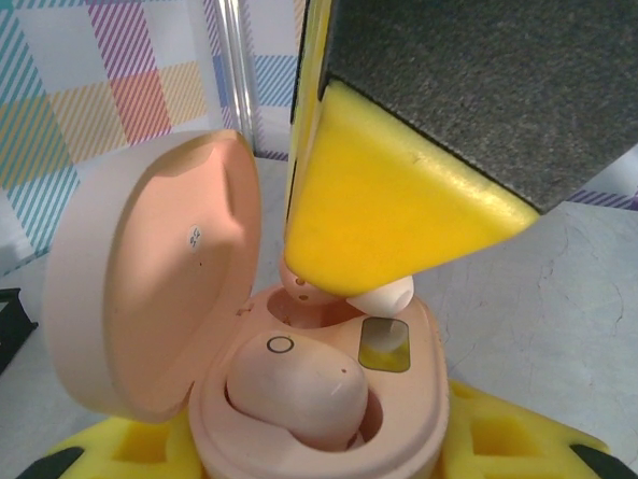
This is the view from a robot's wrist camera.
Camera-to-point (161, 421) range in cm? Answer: 7.0 centimetres
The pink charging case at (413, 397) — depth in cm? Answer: 7.1 centimetres
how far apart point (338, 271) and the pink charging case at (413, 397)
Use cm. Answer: 2.5 centimetres
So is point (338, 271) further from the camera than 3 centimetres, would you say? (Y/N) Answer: Y
